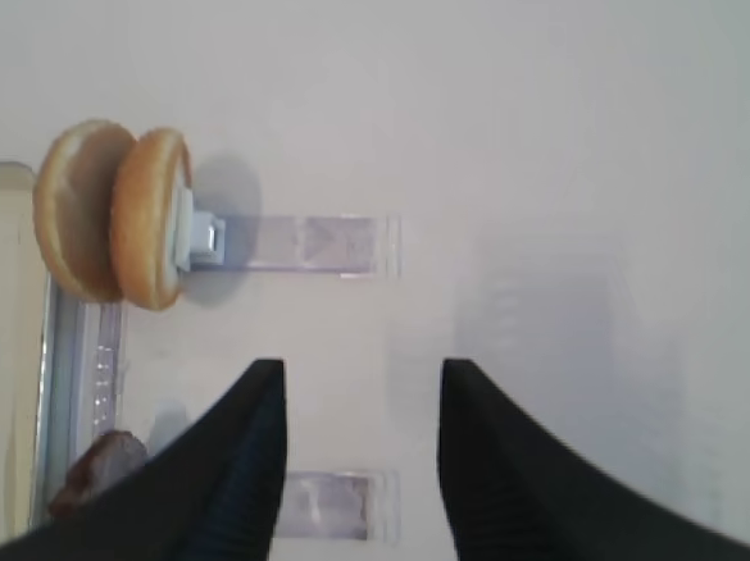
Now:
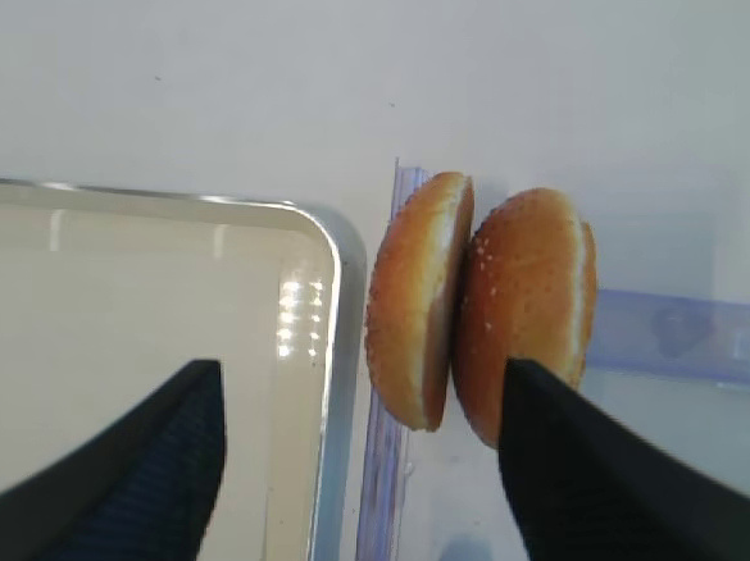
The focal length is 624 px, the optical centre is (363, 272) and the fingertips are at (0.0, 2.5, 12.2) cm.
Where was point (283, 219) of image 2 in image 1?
[19, 177]
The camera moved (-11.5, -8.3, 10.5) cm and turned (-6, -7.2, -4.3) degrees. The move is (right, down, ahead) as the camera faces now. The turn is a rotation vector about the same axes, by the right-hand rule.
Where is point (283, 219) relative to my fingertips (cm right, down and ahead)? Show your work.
Same point in image 1: (19, 177)
Lens distortion: small
With the camera's turn undone = (19, 177) rotated by (6, 7.2, 4.3) degrees = (119, 94)
Shift in x = 119 − 283 = -164 px
Pixels from centre = 119 − 363 = -244 px
Depth = (focal length × move right − pixels from centre × move ahead) ÷ shift = (624 × (-11.5) − (-244) × 10.5) ÷ (-164) = (-7176 − (-2562)) ÷ (-164) = -4614 ÷ (-164) = 28.1 cm
Right of the camera = (x − centre x) × depth ÷ focal length = (283 − 363) × 28.1 ÷ 624 = -3.6 cm
Down from the camera = (y − centre y) × depth ÷ focal length = (219 − 272) × 28.1 ÷ 624 = -2.4 cm
Offset = (right, down, depth) − fingertips = (-3.6, -2.4, 28.1) − (0.0, 2.5, 12.2) = (-3.6, -4.9, 15.9) cm
Between the fingers? no
